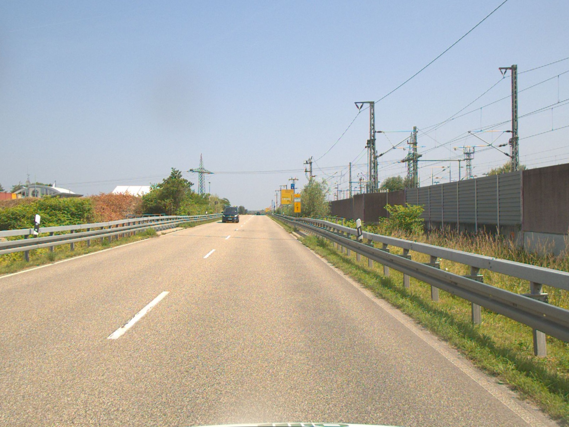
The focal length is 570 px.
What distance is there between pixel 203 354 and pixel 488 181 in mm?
22079

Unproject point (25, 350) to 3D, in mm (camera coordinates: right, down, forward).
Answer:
(-2855, 1436, 6275)

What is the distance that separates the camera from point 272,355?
6.30 meters

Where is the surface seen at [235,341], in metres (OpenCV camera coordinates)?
(-0.58, 1.44, 6.76)

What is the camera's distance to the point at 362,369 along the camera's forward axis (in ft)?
18.7

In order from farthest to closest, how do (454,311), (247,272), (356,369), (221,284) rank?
1. (247,272)
2. (221,284)
3. (454,311)
4. (356,369)

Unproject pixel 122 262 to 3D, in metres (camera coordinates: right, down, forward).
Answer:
(-4.72, 1.37, 16.64)

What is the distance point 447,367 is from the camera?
582cm

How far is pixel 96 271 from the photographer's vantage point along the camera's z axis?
14197mm

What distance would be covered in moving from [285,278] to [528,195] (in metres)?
12.3

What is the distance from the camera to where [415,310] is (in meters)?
8.78

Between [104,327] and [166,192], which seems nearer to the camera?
[104,327]

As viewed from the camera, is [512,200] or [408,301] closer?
[408,301]

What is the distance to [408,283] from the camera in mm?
12487

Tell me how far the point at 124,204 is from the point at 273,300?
169ft

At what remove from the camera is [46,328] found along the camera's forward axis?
291 inches

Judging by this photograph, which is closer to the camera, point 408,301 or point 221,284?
point 408,301

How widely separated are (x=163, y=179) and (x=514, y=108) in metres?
32.8

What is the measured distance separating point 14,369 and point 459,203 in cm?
2670

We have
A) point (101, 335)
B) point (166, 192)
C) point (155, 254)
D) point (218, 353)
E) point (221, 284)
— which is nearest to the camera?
point (218, 353)

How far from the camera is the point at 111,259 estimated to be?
17.5 meters

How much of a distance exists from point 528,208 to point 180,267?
13.5 metres

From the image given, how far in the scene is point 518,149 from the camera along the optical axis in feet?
165
